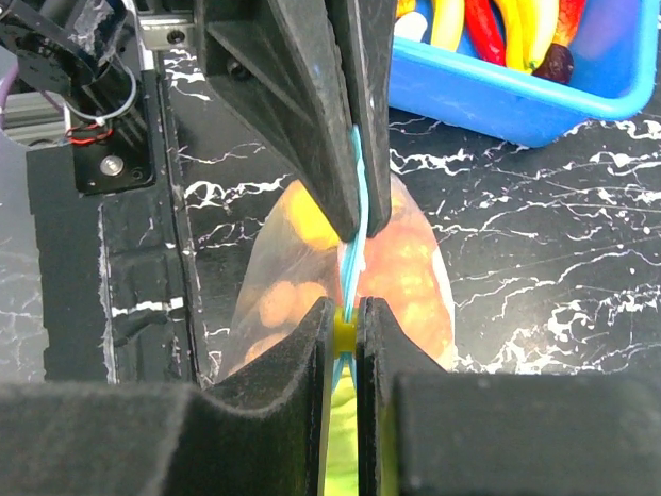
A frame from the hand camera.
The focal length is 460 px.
> Is the spot at pixel (40,294) nearer to the point the photo was taken from than the spot at pixel (27,49)? Answer in JSON.
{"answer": false}
> In this picture, how far from the camera is the spot at pixel (616,247)? Use centimetres. Answer in JSON.
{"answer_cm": 43.6}
> How far is the spot at pixel (312,112) from the spot at pixel (40,294)? Use centimetres. Answer in JSON.
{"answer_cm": 38.8}
> Tell me the distance from the viewpoint to the spot at pixel (172,117). Use centimetres. Answer in JSON.
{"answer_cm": 46.9}
